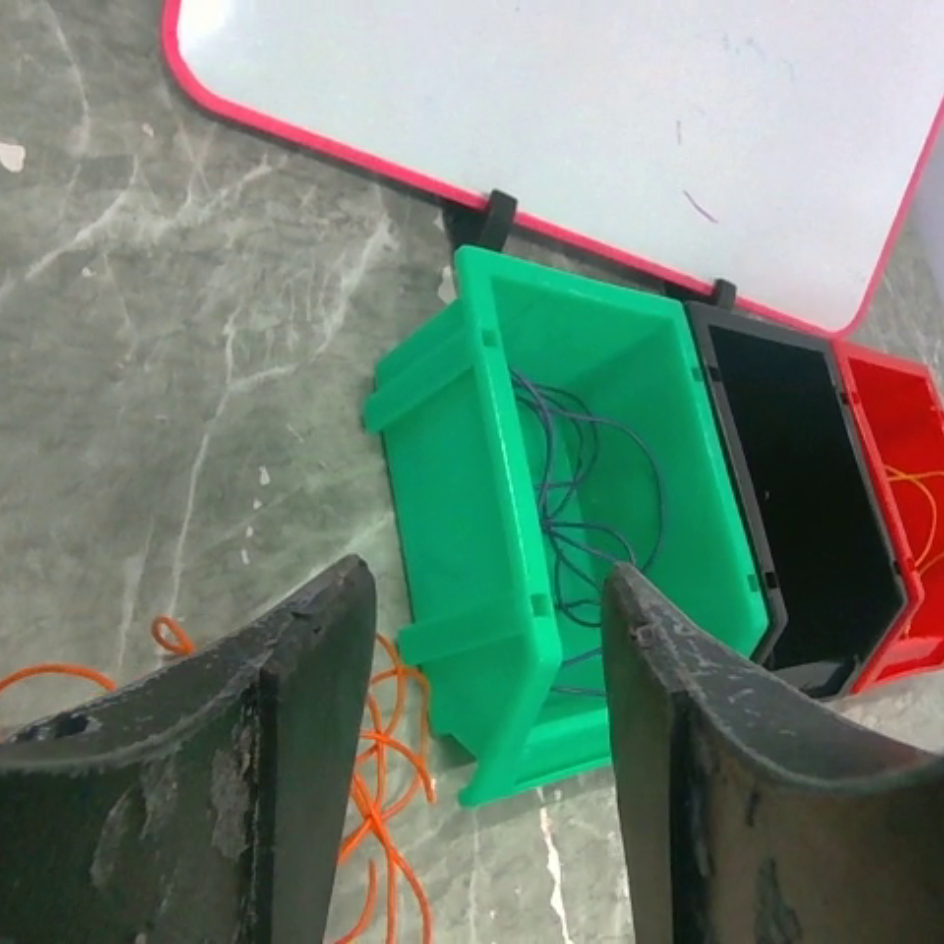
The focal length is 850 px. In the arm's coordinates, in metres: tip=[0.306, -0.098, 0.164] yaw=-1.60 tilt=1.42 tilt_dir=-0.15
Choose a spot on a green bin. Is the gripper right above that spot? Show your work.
Green bin: pixel (567, 329)
Spot straight below the gripper: (187, 719)
Offset right in the picture ≈ 0.100 m
Offset up in the picture ≈ 0.159 m
Picture right, in the arm's axes = (cos(yaw), sin(yaw)) = (cos(-1.60), sin(-1.60)) = (-0.029, -1.000)
Picture up, in the arm's axes = (-sin(yaw), cos(yaw)) = (1.000, -0.029)
Move = offset right · picture right + offset up · picture up = 0.100 · (-0.029, -1.000) + 0.159 · (1.000, -0.029) = (0.156, -0.105) m
Target = tip + move = (0.306, -0.098) + (0.156, -0.105) = (0.462, -0.203) m
Length of the move = √(0.156² + (-0.105)²) = 0.188 m
Lined up (within 0.02 m)? 0.188 ≥ 0.02, so no
